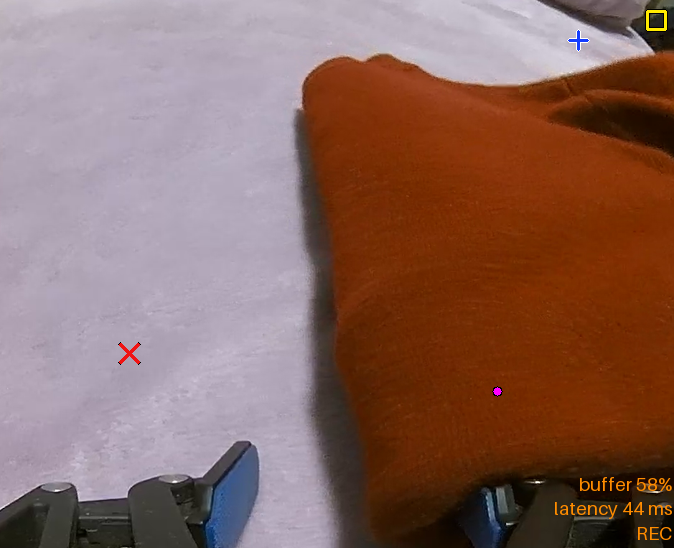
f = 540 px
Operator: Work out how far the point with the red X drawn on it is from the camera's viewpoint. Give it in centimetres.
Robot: approx. 17.8cm
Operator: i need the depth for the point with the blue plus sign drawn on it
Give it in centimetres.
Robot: approx. 58.8cm
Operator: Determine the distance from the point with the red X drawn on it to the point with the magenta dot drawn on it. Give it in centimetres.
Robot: approx. 12.5cm
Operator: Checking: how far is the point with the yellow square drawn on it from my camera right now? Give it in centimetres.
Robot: approx. 185.9cm
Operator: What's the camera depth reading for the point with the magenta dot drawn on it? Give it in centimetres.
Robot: approx. 12.1cm
